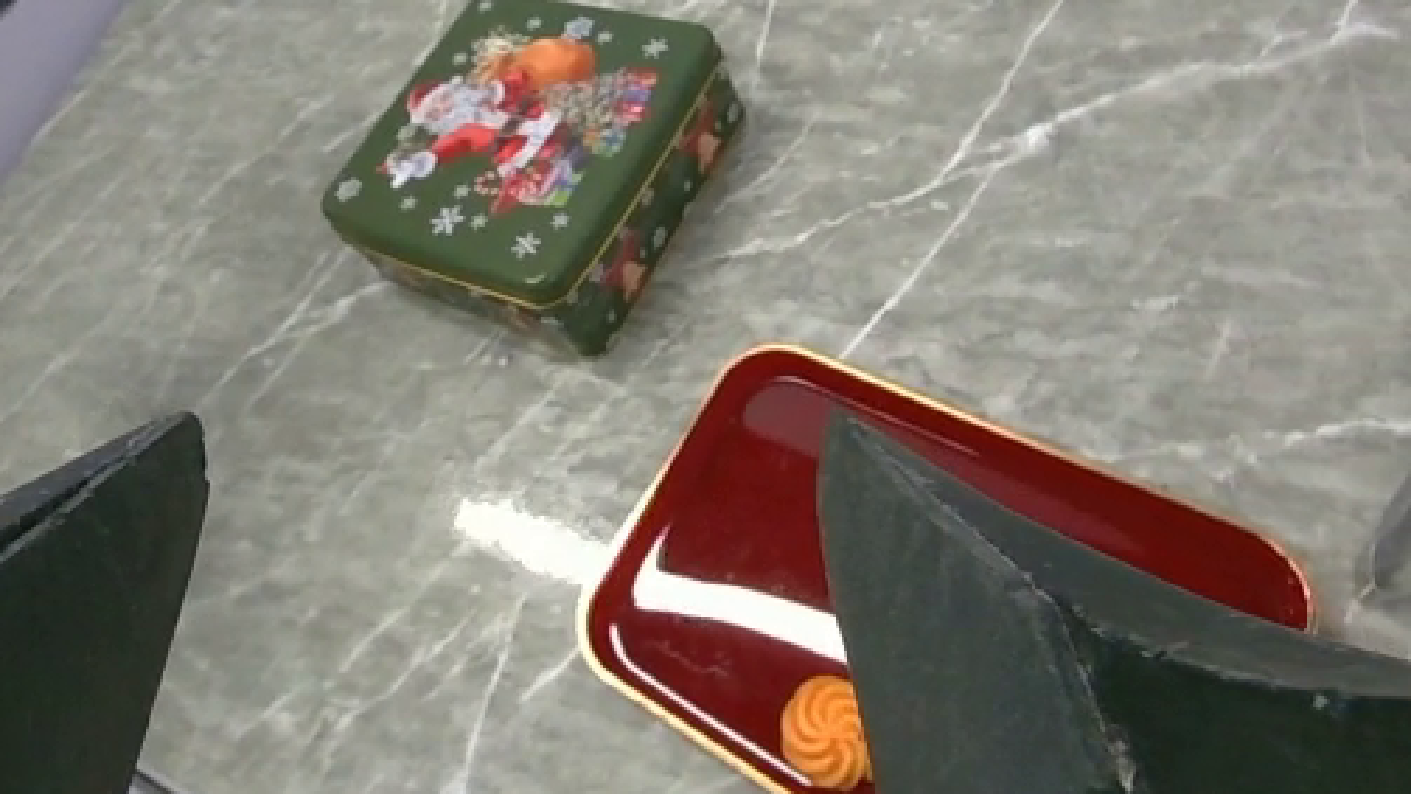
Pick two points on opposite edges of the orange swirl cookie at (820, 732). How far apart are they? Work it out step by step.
Physical size ~ 4.0 cm
Opposite edges: (808, 679), (833, 788)
Size in pixels = sqrt((833 - 808)**2 + (788 - 679)**2) = 112 px
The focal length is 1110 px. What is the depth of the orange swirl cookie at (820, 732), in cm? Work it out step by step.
Distance from the camera = focal length * physical size / size in pixels = 1110 * 4.0 / 112 = 39.6 cm
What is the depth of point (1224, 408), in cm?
42.9
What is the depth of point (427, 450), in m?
0.574
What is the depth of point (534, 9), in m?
0.615
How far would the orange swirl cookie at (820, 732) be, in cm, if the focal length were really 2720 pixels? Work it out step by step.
Distance from the camera = focal length * physical size / size in pixels = 2720 * 4.0 / 112 = 97.1 cm
